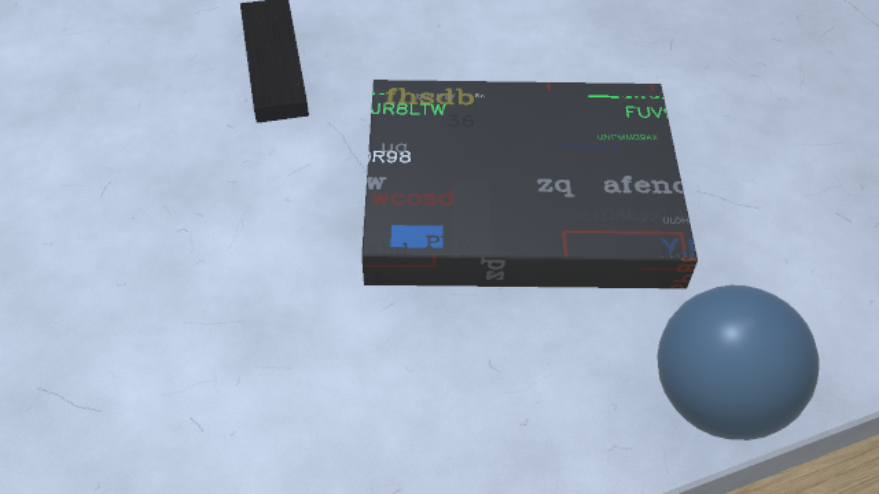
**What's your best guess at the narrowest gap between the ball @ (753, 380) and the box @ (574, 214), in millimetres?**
29

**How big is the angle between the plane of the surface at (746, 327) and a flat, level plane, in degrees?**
10

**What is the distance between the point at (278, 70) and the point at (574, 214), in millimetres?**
200

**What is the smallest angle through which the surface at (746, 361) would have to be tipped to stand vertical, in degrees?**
56

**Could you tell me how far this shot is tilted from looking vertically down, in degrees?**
38

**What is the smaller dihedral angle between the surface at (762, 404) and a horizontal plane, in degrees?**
62

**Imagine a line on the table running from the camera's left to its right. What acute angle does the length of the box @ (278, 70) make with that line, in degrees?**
78

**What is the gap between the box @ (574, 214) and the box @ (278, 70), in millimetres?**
38

